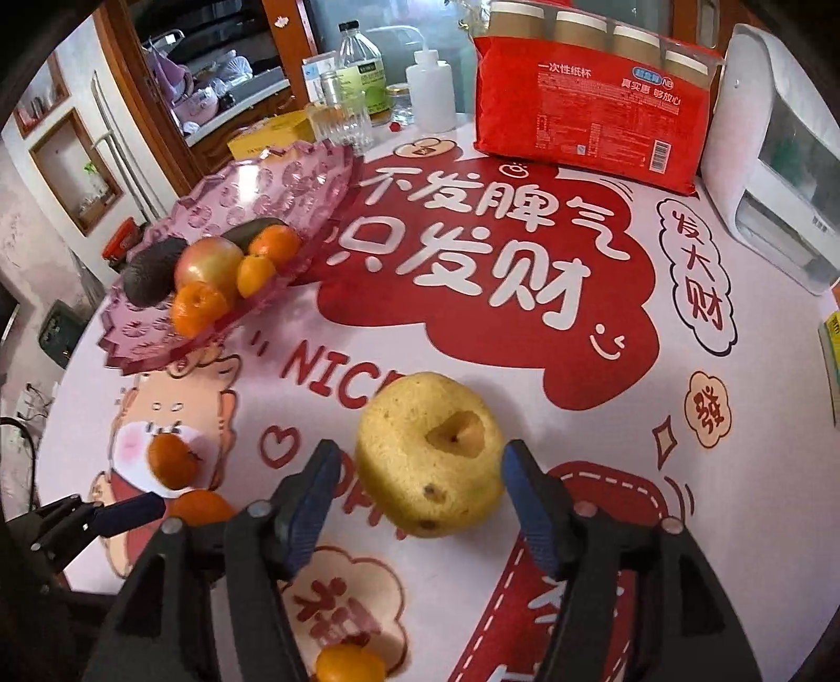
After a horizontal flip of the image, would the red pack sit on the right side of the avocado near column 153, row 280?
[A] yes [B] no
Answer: B
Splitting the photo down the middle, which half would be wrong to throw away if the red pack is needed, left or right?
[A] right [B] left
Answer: A
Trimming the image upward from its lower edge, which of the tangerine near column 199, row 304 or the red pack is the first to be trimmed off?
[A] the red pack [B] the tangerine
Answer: B
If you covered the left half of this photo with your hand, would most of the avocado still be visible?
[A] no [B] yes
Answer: A
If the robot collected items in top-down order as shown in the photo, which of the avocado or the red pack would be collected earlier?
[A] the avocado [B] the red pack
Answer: B
